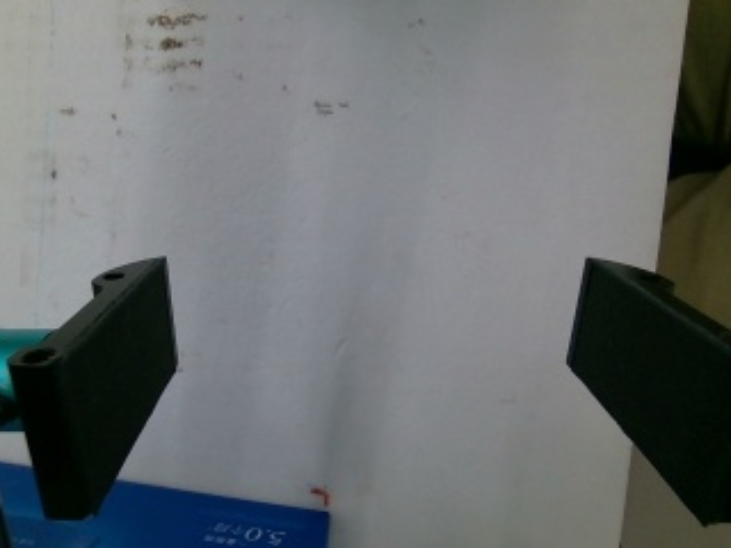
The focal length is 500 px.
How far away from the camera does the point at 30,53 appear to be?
23.3 centimetres

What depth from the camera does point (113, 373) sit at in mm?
78

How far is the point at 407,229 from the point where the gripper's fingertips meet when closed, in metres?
0.132

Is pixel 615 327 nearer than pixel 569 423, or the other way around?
pixel 615 327

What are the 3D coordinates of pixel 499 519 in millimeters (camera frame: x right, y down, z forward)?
(66, 122, 251)

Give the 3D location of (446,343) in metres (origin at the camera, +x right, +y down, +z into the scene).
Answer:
(0.039, 0.034, 0.245)

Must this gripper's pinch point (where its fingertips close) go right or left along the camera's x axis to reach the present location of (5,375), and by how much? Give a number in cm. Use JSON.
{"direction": "left", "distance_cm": 5.5}

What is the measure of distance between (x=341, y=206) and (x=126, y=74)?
0.407ft

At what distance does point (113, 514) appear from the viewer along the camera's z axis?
0.747ft

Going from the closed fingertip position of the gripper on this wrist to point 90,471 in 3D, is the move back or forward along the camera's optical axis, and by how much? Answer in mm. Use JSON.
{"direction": "back", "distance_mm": 44}

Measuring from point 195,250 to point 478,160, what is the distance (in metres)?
0.144

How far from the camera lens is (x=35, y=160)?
0.773 ft

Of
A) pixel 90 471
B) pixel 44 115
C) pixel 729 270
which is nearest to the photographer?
pixel 90 471

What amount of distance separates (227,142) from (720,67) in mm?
381

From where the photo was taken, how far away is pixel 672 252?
376 millimetres

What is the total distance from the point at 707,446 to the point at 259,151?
0.209 meters

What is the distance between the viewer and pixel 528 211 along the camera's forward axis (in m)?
0.242

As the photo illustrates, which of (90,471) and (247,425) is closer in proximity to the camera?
(90,471)

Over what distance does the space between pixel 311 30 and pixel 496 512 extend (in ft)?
0.830

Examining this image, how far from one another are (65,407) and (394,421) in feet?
0.649

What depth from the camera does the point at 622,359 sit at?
0.094 metres

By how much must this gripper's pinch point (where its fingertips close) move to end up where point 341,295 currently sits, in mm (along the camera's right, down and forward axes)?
(-13, 3, 129)

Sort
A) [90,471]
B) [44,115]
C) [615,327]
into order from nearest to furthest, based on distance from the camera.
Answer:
[90,471] < [615,327] < [44,115]

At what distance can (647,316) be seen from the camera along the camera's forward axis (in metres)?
0.088

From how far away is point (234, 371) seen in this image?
24.4 centimetres

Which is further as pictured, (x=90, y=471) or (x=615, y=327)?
(x=615, y=327)

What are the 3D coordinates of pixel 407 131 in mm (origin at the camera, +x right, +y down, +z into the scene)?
(20, -68, 239)
